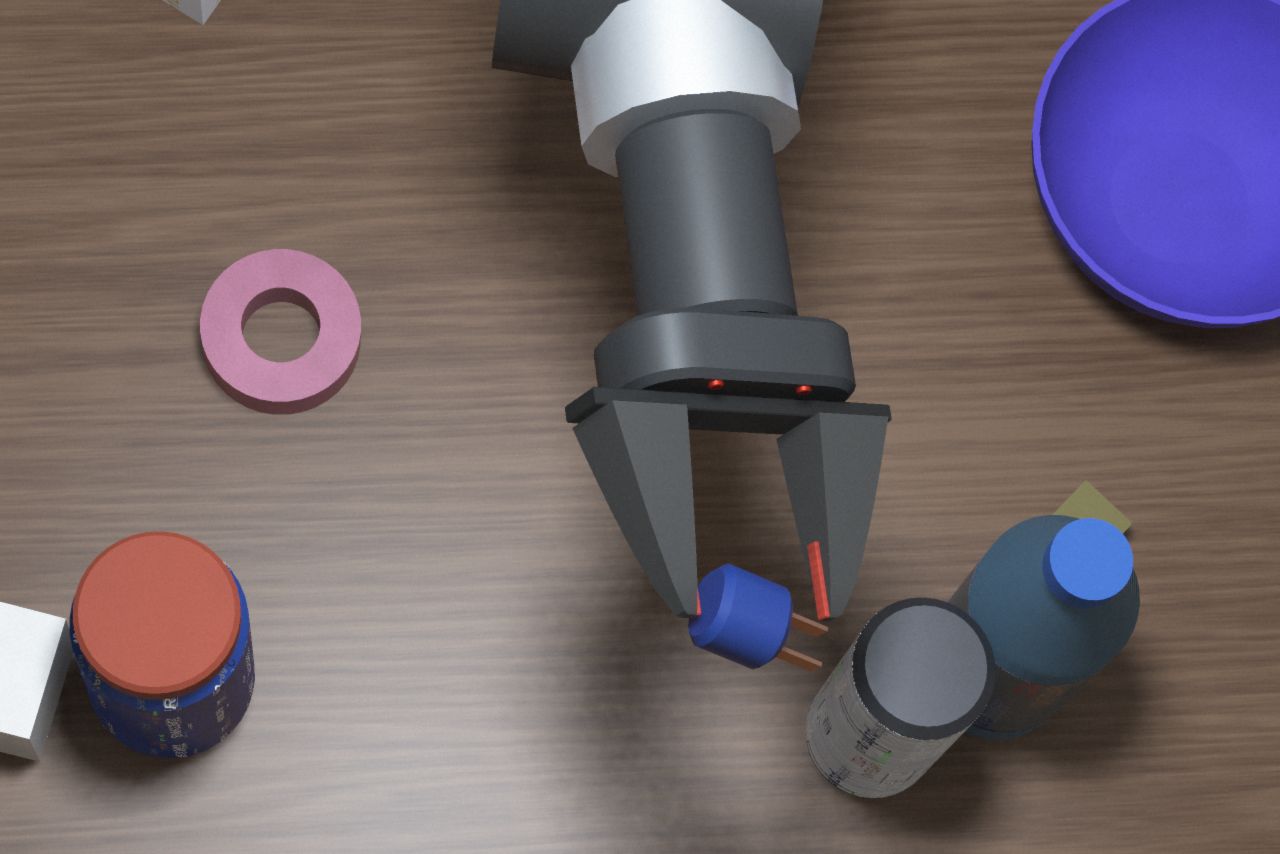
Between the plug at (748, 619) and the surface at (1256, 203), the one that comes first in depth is the plug at (748, 619).
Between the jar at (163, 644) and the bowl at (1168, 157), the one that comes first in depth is the jar.
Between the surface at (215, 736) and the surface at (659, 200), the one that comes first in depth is the surface at (659, 200).
